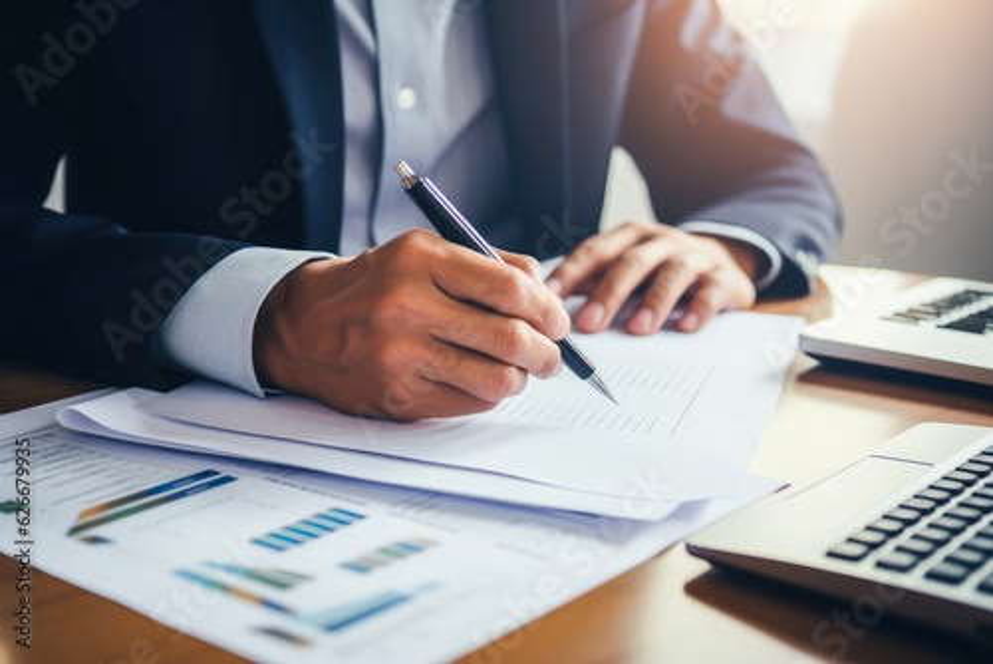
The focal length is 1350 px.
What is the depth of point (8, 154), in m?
0.748
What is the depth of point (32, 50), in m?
0.742
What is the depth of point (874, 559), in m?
0.425
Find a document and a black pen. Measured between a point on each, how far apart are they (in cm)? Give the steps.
Document: at (563, 414), depth ≈ 56.9 cm
Black pen: at (475, 241), depth ≈ 57.7 cm
Offset across the image ≈ 8.2 cm
Depth offset = 57.7 - 56.9 = 0.8 cm
Straight-line distance = √(offset across the image² + depth offset²) = √(8.2² + 0.8²) = 8.2 cm
